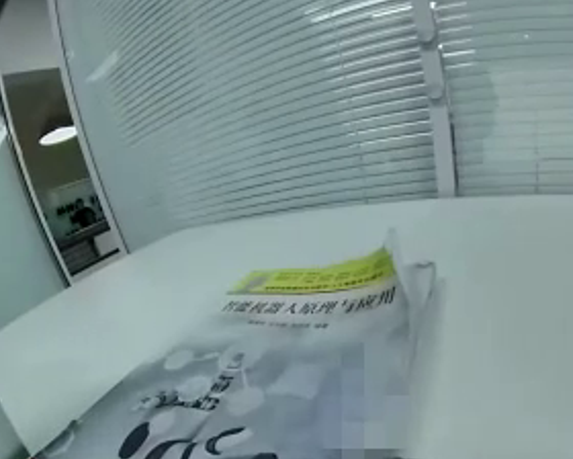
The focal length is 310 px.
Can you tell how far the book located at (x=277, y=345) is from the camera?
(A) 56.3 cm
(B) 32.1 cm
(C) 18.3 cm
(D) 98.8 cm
C
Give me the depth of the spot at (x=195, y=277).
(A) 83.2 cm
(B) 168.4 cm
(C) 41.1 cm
C
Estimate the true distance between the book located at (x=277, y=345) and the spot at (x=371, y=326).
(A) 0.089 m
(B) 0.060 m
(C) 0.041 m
B
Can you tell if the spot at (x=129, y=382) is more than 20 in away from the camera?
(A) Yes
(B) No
B
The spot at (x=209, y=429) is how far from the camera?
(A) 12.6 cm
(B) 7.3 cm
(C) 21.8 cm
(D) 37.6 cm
A
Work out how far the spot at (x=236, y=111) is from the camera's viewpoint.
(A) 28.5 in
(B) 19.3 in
A
